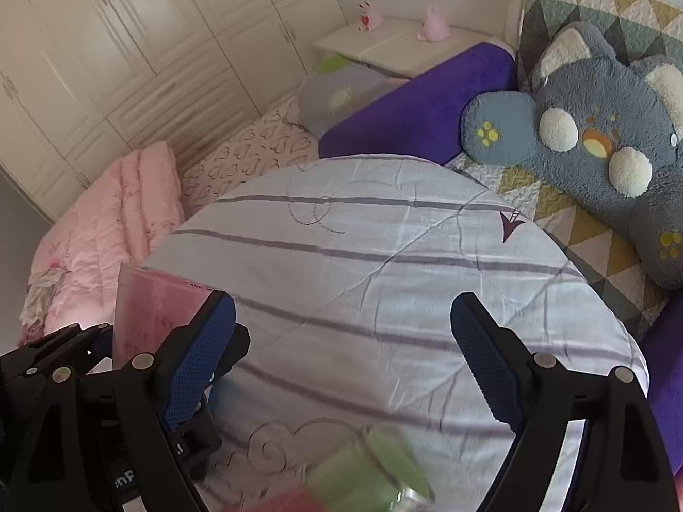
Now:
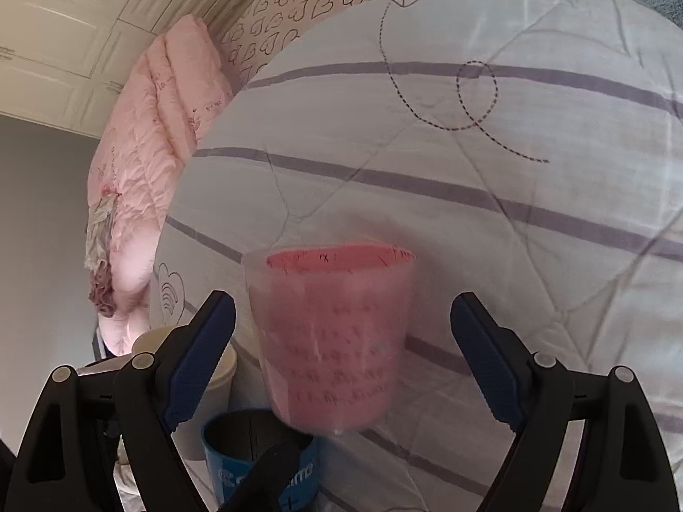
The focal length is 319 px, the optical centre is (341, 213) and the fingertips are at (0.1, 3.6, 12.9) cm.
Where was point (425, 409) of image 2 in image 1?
[282, 345]
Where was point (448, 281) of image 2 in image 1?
[297, 283]
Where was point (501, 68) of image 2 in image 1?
[335, 199]
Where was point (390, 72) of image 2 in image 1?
[288, 201]
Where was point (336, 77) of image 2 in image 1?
[263, 201]
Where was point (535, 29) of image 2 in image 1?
[355, 181]
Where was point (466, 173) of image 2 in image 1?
[309, 239]
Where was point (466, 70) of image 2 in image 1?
[320, 200]
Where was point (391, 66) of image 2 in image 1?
[289, 198]
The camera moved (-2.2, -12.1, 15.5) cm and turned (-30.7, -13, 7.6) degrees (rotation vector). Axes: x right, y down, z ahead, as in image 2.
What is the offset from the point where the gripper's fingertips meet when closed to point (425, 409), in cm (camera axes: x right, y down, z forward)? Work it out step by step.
Same point in image 1: (282, 345)
Lens distortion: large, but it mostly cancels out here
Without the rotation = (282, 345) rotated by (30.7, 13, -7.6) degrees = (364, 168)
Parallax in y = 168 - 409 = -241 px
Pixels from centre = 168 - 213 = -45 px
Depth = (focal length · move down - pixels from centre · move ahead) / parallax = (319 · (-12.1) - (-45) · 15.5) / (-241) = (-3859.9 - (-697.5)) / (-241) = -3162.4 / (-241) = 13.1 cm
Right of the camera ≈ 4.1 cm
Down from the camera ≈ 9.6 cm
From the fingertips = (right, down, depth) - fingertips = (4.1, 9.6, 13.1) - (0.1, 3.6, 12.9) = (4.0, 6.0, 0.2) cm
Between the fingers? no
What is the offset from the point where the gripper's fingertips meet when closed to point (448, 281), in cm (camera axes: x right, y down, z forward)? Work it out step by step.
Same point in image 1: (297, 283)
Lens distortion: small
Without the rotation = (297, 283) rotated by (30.7, 13, -7.6) degrees = (369, 108)
Parallax in y = 108 - 281 = -173 px
Pixels from centre = 108 - 213 = -105 px
Depth = (focal length · move down - pixels from centre · move ahead) / parallax = (319 · (-12.1) - (-105) · 15.5) / (-173) = (-3859.9 - (-1627.5)) / (-173) = -2232.4 / (-173) = 12.9 cm
Right of the camera ≈ 4.6 cm
Down from the camera ≈ 2.9 cm
From the fingertips = (right, down, depth) - fingertips = (4.6, 2.9, 12.9) - (0.1, 3.6, 12.9) = (4.5, -0.7, 0.0) cm
Between the fingers? maybe
